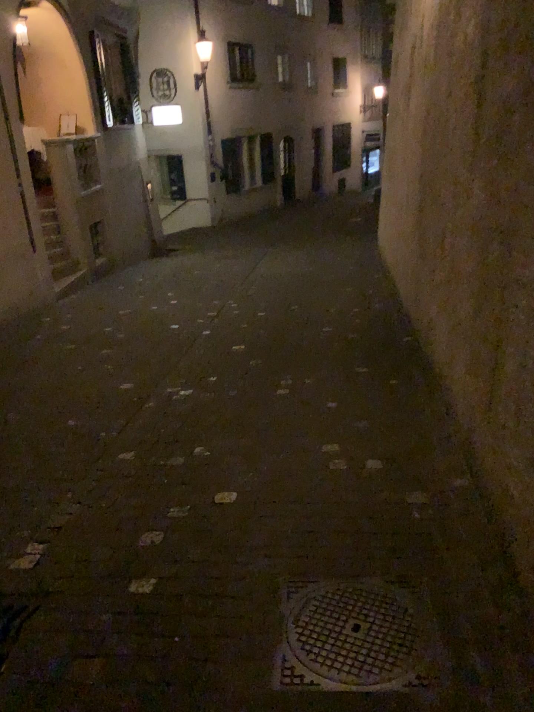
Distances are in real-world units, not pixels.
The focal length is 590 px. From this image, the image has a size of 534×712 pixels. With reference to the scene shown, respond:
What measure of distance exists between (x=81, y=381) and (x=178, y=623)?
2.92m

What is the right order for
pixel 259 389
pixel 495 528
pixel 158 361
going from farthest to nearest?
pixel 158 361, pixel 259 389, pixel 495 528

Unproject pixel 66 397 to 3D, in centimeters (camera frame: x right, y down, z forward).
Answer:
(-145, 36, 427)

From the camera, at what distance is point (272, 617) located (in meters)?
1.98

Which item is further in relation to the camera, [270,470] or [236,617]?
[270,470]

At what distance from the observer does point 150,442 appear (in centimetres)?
349

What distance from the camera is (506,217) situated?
2.16 meters

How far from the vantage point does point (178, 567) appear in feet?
7.50

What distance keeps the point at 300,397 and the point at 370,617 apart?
2125 millimetres

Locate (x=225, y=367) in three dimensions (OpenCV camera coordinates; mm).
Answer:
(-330, 154, 4777)

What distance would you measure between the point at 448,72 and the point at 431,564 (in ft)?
9.79

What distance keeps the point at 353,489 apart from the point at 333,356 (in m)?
2.14

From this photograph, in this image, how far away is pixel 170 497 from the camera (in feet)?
9.27

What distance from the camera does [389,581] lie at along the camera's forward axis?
7.00 ft

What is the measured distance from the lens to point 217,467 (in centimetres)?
311

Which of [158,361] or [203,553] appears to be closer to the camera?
[203,553]

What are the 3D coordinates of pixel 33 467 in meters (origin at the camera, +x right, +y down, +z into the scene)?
(-1.28, 0.66, 3.24)

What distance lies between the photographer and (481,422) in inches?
94.5

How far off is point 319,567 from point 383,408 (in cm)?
162

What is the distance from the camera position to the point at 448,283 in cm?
349

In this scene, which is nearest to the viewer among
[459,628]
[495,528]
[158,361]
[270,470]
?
[459,628]

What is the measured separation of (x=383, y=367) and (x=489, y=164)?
2.22m

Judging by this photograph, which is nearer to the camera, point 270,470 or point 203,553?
point 203,553
